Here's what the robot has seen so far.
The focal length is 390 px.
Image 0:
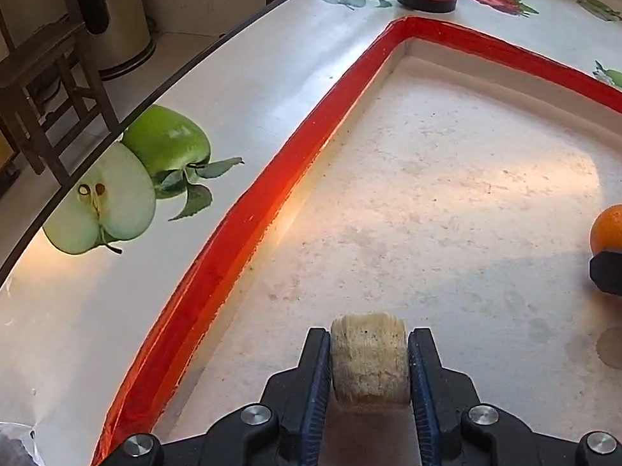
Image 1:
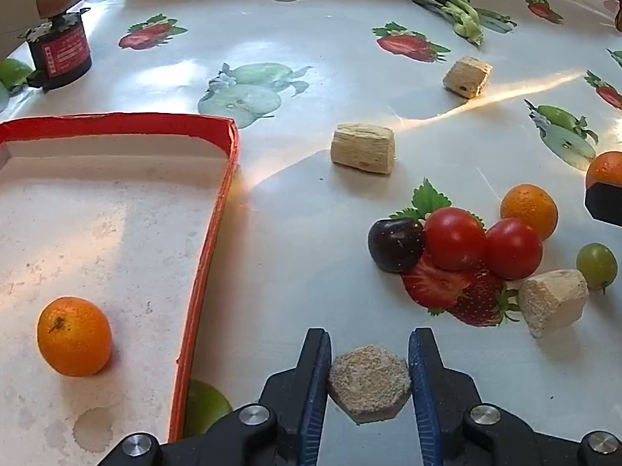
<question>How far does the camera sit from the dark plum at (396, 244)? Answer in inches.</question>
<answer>Estimated at 7.2 inches.</answer>
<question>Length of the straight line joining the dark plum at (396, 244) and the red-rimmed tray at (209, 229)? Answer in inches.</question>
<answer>About 3.3 inches, straight-line.</answer>
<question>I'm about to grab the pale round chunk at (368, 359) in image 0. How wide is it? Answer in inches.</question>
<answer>Just about 0.9 inches.</answer>
